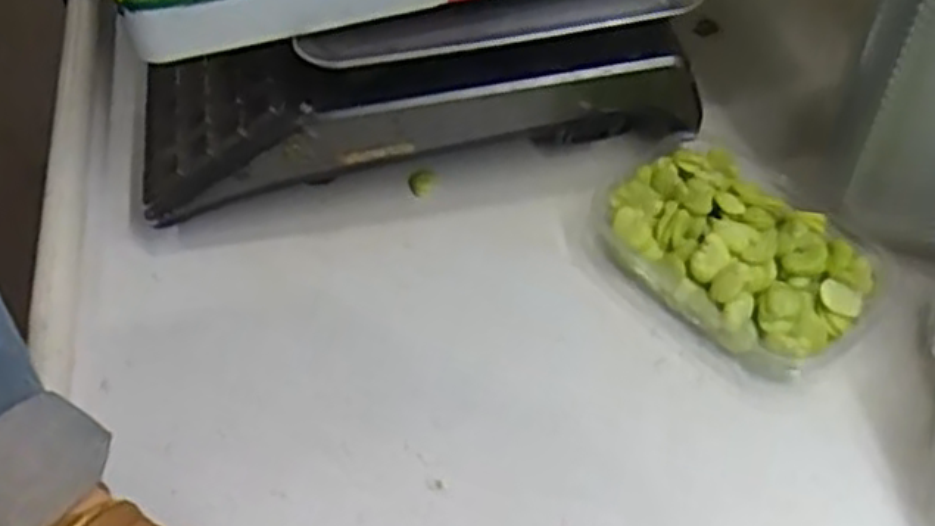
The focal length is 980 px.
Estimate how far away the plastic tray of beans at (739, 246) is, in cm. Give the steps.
Edge pixels: (625, 176), (852, 343)
True size ≈ 16.2 cm
Size in the image = √((852 − 625)² + (343 − 176)²) = 282 px
Distance = focal length × true size ÷ size in the image = 980 × 16.2 ÷ 282 = 56.3 cm
